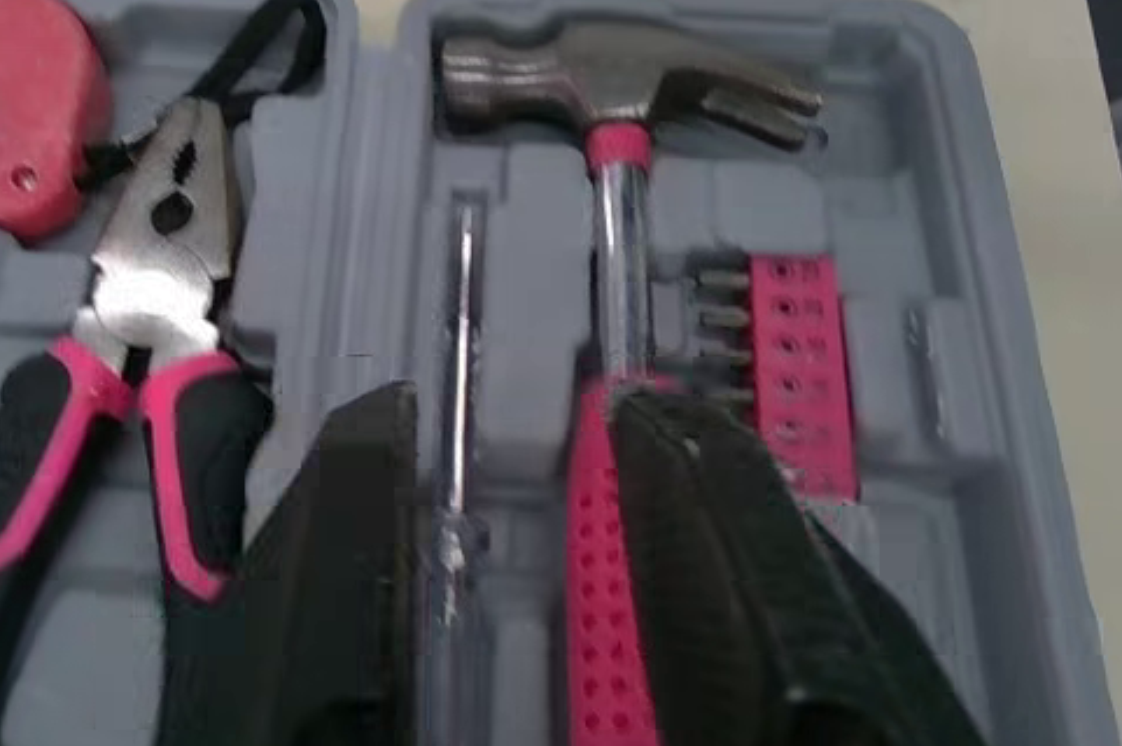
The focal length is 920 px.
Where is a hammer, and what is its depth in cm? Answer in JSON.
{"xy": [605, 80], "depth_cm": 18.4}
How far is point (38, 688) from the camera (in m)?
0.151
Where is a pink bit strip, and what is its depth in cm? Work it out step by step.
Position in the image: (96, 390)
Edges: (3, 568), (97, 359)
Size in pixels = √((97 − 3)² + (568 − 359)²) = 229 px
Physical size ≈ 3.7 cm
Distance = focal length × physical size / size in pixels = 920 × 3.7 / 229 = 14.9 cm
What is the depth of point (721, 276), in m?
0.173
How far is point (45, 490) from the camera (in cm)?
15.2
